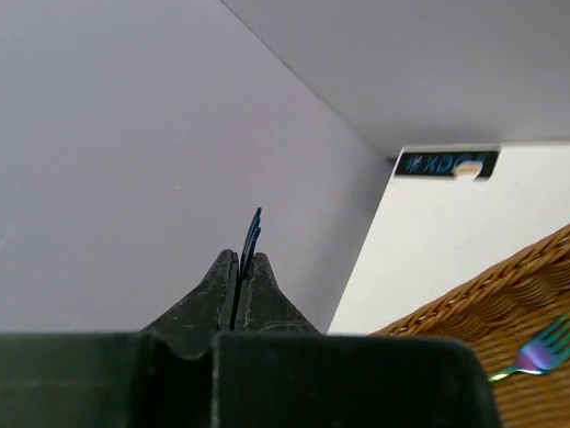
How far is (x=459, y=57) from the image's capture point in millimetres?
343

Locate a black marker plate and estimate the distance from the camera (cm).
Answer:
[447,162], 45.2 cm

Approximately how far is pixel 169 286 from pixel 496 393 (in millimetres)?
273

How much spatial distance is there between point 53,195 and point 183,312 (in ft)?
0.911

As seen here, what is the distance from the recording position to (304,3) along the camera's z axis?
1.171 ft

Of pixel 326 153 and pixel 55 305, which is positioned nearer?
pixel 55 305

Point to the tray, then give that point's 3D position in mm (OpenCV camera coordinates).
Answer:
(533,296), at (175, 58, 311)

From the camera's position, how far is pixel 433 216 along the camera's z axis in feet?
1.423

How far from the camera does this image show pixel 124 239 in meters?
0.355

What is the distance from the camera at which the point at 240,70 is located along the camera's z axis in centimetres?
41.1

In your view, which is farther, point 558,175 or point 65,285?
point 558,175

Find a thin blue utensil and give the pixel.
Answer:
(253, 225)

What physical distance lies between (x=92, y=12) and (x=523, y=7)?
1.003 feet

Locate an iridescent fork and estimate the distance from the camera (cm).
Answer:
(543, 348), 30.8 cm

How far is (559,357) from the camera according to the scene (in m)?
0.301

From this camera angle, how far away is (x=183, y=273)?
1.284 feet

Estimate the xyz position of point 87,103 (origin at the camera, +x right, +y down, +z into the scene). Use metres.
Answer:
(-0.155, -0.086, 0.327)

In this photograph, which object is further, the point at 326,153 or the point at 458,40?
the point at 326,153

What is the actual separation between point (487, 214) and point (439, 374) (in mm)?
401

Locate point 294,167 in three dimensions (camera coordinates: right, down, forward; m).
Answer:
(0.010, -0.050, 0.462)

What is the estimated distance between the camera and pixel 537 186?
375 mm
